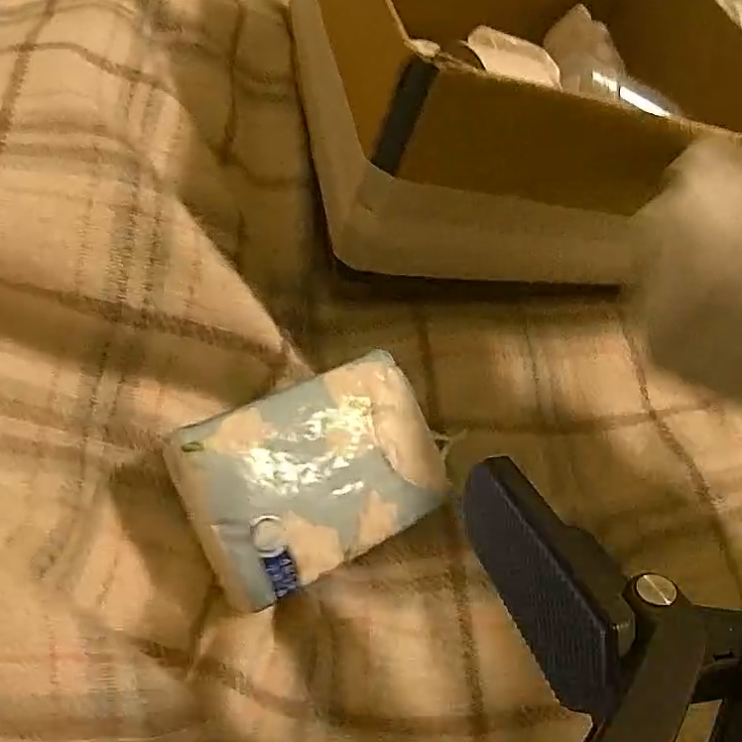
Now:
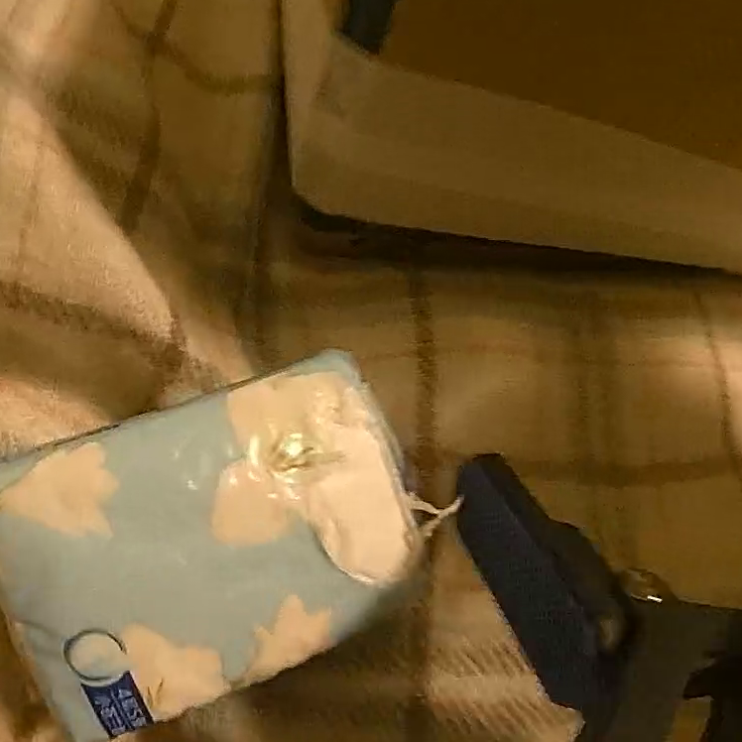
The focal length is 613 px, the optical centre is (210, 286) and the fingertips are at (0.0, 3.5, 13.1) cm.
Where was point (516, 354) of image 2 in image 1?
[488, 356]
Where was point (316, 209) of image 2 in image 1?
[350, 267]
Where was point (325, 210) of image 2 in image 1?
[357, 268]
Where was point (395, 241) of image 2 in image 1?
[401, 285]
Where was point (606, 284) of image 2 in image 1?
[549, 304]
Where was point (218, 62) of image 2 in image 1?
[266, 167]
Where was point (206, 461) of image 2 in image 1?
[318, 413]
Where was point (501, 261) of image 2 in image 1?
[475, 293]
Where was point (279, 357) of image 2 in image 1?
[332, 366]
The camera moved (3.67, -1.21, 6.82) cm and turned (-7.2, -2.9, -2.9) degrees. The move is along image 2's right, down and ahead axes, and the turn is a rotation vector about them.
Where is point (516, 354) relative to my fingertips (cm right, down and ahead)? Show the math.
In image 1: (488, 356)
Lens distortion: noticeable, but triangulation still works here
With the camera's turn undone = (488, 356) rotated by (7.2, 2.9, 2.9) degrees = (522, 294)
Disparity in y = 294 - 354 = -60 px
Pixels from centre = 294 - 286 = 8 px
Depth = (focal length * move down - pixels from centre * move ahead) / disparity = (613 * (-1.21) - 8 * 6.82) / (-60) = (-741.73 - 54.56) / (-60) = -796.29 / (-60) = 13.3 cm
Right of the camera: about 7.3 cm
Down from the camera: about 1.6 cm
From the fingertips = (right, down, depth) - fingertips = (7.3, 1.6, 13.3) - (0.0, 3.5, 13.1) = (7.3, -1.9, 0.2) cm
Between the fingers? no
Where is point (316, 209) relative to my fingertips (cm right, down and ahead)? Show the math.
In image 1: (350, 267)
Lens distortion: small
With the camera's turn undone = (350, 267) rotated by (7.2, 2.9, 2.9) degrees = (388, 197)
Disparity in x = 388 - 316 = 72 px
Pixels from centre = 388 - 210 = 178 px
Depth = (focal length * move right - pixels from centre * move ahead) / disparity = (613 * 3.67 - 178 * 6.82) / 72 = (2249.71 - 1213.96) / 72 = 1035.75 / 72 = 14.4 cm
Right of the camera = (x - centre x) * depth / focal length = (316 - 210) * 14.4 / 613 = 2.5 cm
Down from the camera = (y - centre y) * depth / focal length = (209 - 286) * 14.4 / 613 = -1.8 cm
From the fingertips = (right, down, depth) - fingertips = (2.5, -1.8, 14.4) - (0.0, 3.5, 13.1) = (2.5, -5.3, 1.3) cm
Between the fingers? no
